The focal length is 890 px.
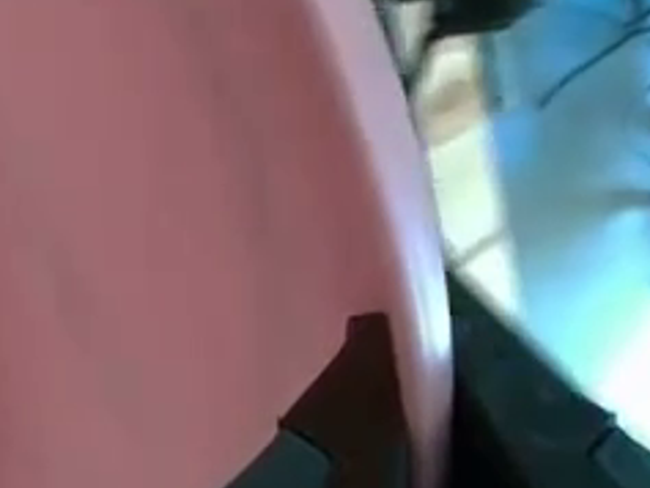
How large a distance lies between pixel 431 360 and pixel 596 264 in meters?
2.597

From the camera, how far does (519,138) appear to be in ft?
7.215

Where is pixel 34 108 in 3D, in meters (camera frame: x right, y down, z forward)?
(-0.047, -0.022, 0.143)

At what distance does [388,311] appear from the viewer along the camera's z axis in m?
0.084

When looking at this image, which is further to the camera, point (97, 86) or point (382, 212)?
point (97, 86)

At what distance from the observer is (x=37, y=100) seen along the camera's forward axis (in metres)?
0.142

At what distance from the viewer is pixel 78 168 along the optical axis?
0.142 metres

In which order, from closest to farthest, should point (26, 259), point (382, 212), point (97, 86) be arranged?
1. point (382, 212)
2. point (97, 86)
3. point (26, 259)

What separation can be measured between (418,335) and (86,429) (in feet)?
0.303

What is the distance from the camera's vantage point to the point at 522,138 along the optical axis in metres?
2.211

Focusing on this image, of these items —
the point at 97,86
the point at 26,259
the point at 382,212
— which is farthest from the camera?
the point at 26,259

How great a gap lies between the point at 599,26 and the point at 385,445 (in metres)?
2.650

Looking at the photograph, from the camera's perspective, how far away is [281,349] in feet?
0.401

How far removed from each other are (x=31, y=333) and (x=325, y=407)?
9.9 centimetres

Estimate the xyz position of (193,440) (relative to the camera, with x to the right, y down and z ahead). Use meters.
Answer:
(-0.021, 0.031, 0.141)

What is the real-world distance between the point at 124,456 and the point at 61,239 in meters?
0.038

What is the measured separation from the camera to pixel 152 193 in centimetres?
13.3

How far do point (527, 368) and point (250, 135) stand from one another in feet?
0.154

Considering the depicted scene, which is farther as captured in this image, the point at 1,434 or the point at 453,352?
the point at 1,434

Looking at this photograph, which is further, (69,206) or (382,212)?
(69,206)

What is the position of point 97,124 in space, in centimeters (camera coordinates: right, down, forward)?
(-3.5, -1.8, 13.6)

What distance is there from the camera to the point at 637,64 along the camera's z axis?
2.719 m

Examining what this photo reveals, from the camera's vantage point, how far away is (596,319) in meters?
2.580
